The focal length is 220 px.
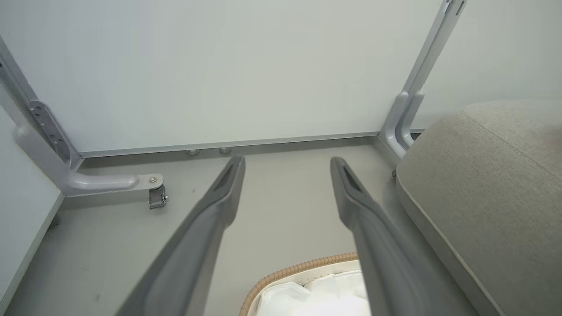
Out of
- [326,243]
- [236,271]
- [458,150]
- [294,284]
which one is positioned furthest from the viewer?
[326,243]

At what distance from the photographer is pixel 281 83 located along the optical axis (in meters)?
0.555

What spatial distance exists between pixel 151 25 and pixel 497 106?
700 millimetres

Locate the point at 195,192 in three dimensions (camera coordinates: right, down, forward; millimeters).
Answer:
(-237, 113, 590)

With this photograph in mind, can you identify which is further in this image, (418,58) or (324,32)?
(418,58)

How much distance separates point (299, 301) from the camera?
360 mm

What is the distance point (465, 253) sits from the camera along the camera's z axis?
0.390 m

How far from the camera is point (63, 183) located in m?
0.434

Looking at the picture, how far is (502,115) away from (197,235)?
55.2 cm

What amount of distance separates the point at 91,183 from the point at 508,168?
805 millimetres

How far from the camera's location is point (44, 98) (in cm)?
43.6

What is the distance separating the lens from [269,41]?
0.480 metres

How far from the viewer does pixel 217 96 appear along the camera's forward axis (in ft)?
1.767

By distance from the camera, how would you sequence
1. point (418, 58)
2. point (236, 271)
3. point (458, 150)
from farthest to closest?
point (418, 58), point (236, 271), point (458, 150)

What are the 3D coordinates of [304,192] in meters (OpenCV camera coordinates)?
(0.069, 0.120, 0.626)

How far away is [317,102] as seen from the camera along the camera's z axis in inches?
24.49

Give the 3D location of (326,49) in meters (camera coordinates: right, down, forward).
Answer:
(0.111, -0.249, 0.524)

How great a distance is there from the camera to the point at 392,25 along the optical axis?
0.521 m

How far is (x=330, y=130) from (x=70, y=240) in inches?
29.04

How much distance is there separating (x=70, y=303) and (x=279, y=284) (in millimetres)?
406

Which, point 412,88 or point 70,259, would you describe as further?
point 412,88

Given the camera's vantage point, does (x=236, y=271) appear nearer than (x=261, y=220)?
Yes

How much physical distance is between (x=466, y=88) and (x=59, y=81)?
3.808ft
